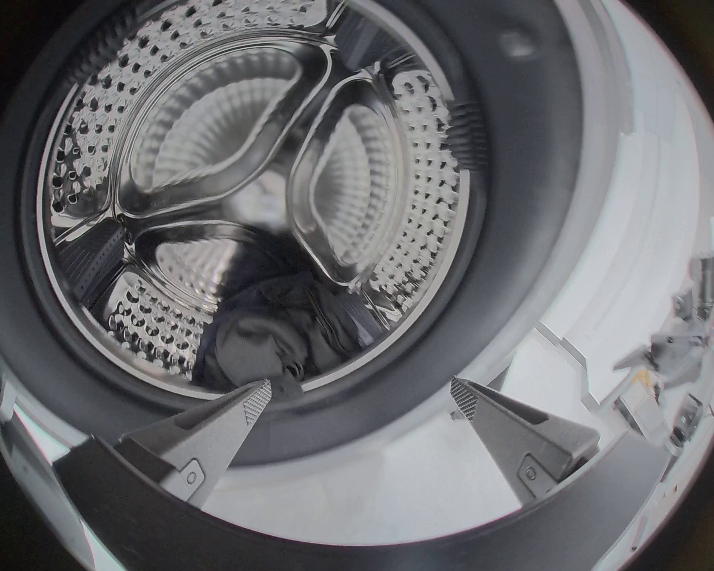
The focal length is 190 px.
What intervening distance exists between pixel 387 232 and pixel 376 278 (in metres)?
0.096

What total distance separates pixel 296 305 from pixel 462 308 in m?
0.202

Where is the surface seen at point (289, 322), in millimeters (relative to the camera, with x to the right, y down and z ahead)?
(-86, 47, 232)

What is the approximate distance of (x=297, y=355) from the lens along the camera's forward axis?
8.21 inches

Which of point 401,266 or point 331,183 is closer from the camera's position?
point 331,183

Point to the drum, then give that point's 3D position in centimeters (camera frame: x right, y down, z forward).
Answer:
(224, 170), at (-17.9, -15.3, 20.4)

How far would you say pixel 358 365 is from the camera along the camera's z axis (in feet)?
0.644

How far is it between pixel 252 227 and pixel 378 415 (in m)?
0.298

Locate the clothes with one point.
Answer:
(275, 335)

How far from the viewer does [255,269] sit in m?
0.314

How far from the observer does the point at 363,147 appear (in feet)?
0.925

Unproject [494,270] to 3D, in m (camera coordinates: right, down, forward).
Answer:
(0.086, -0.009, 0.106)

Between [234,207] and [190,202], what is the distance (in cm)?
6.9

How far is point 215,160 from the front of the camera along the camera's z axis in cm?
19.5

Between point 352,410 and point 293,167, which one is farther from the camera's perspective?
point 293,167

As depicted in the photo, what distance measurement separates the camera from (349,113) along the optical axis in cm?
24.0

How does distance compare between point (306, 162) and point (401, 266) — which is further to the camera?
point (401, 266)

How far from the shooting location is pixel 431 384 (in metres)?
0.143

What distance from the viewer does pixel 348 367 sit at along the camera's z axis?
0.649ft
